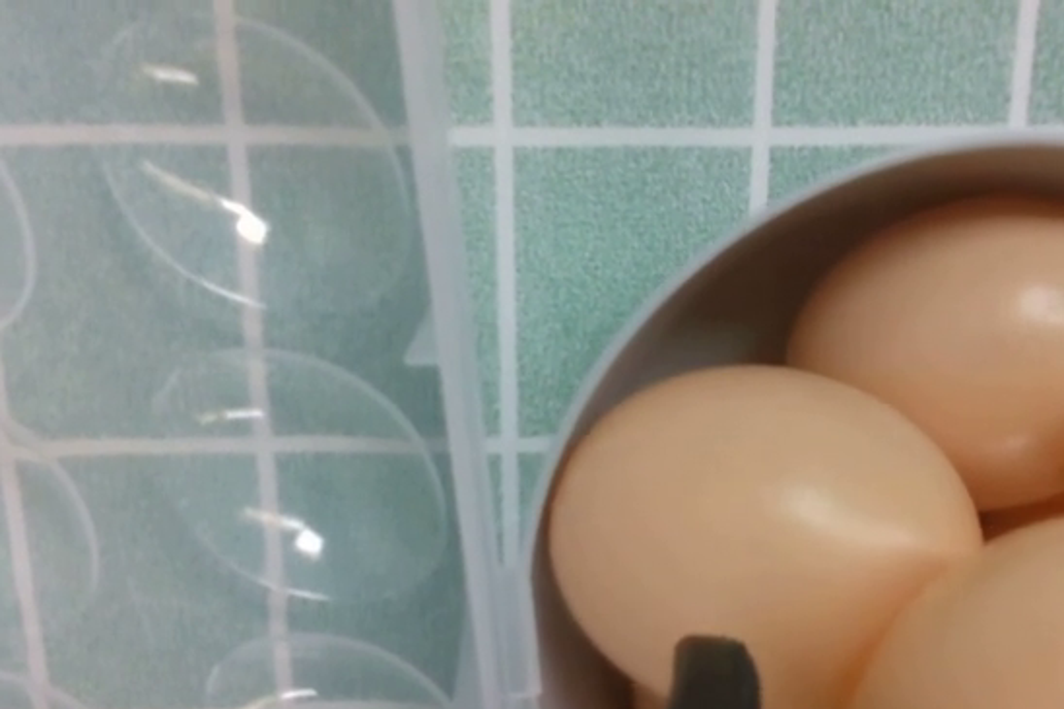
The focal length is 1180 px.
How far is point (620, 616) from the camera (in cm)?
14.0
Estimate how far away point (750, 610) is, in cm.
13.3
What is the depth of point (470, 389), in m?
0.179
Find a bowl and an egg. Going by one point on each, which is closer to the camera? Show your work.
Bowl: at (731, 309), depth ~ 17.5 cm
Egg: at (762, 506), depth ~ 13.3 cm
Compare the depths: 13.3 < 17.5
Closer to the camera: egg
